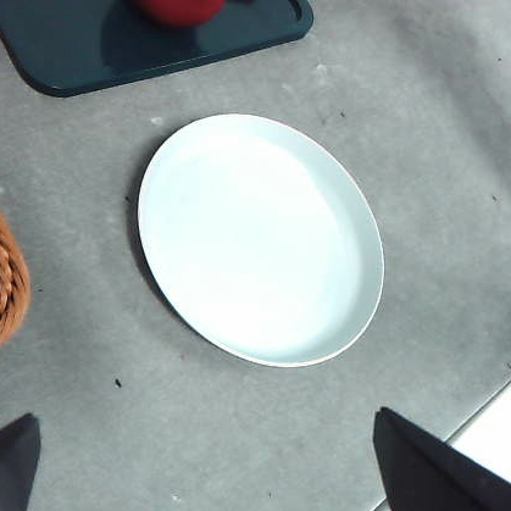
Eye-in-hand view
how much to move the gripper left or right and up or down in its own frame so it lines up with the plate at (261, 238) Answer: It's 4 cm right and 3 cm down.
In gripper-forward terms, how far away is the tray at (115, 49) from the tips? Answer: 33 cm from the fingertips.
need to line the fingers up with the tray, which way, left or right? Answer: Left, judging by the image.
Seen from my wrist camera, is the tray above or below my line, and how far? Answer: Roughly 10 cm up.
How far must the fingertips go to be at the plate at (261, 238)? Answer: 28 cm from the fingertips.
